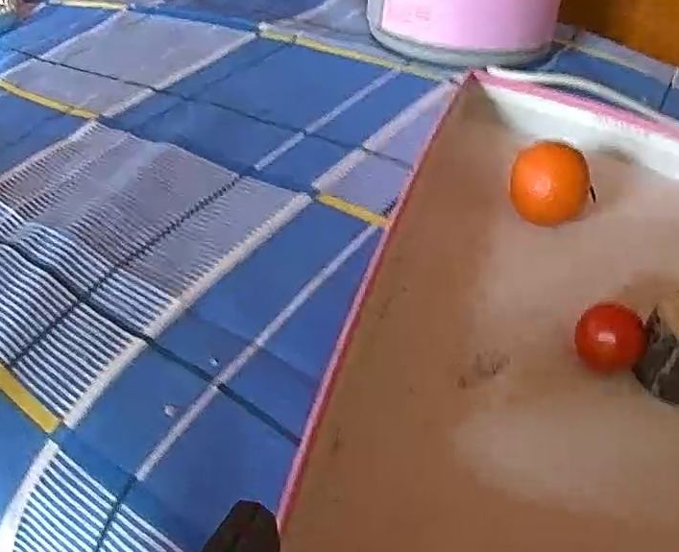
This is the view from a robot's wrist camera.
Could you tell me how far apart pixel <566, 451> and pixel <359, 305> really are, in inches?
It comes to 3.2 inches.
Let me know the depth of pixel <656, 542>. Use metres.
I'd say 0.147 metres.
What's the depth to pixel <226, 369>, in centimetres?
19.9 centimetres or so.
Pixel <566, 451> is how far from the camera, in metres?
About 0.173 metres.
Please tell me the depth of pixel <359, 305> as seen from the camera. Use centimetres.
Its depth is about 18.0 centimetres.
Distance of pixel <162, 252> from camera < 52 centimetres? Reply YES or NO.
YES
